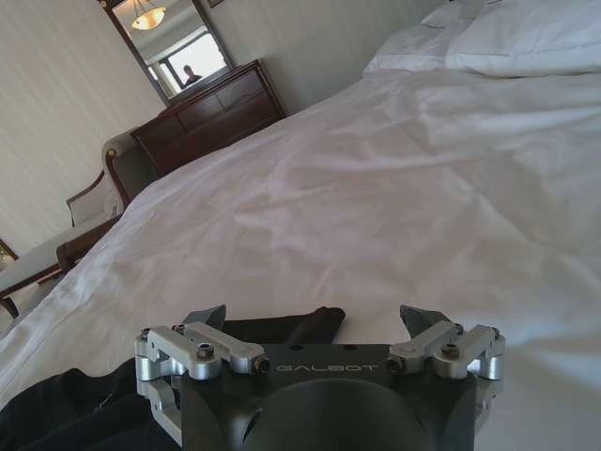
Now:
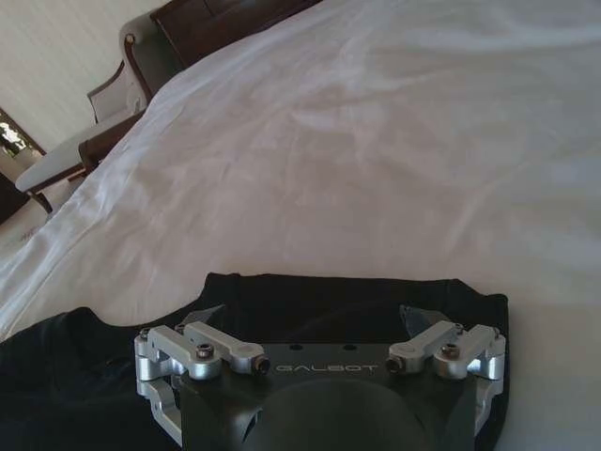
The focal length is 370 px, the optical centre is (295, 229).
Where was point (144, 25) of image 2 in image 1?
[124, 141]
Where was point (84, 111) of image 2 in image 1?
[62, 216]
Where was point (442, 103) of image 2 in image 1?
[325, 206]
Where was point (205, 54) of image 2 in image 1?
[179, 163]
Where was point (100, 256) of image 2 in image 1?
[81, 330]
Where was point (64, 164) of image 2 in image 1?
[39, 266]
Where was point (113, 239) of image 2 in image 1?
[91, 317]
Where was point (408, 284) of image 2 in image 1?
[286, 319]
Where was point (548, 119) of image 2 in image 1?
[376, 215]
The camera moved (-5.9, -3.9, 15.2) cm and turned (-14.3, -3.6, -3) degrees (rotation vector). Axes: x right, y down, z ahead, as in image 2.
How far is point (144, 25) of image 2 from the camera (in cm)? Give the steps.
Same point in image 1: (124, 141)
Lens distortion: small
With the camera's turn undone = (124, 141) rotated by (14.3, 3.6, 3) degrees = (144, 30)
Parallax in y = 30 - 25 = 5 px, too small to triangulate
Depth by eye: about 249.5 cm
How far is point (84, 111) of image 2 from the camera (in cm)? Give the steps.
Same point in image 1: (62, 216)
Lens distortion: small
With the camera's turn undone = (62, 216) rotated by (14.3, 3.6, 3) degrees = (87, 111)
Parallax in x = 87 - 84 = 3 px, too small to triangulate
Depth by eye: about 357.3 cm
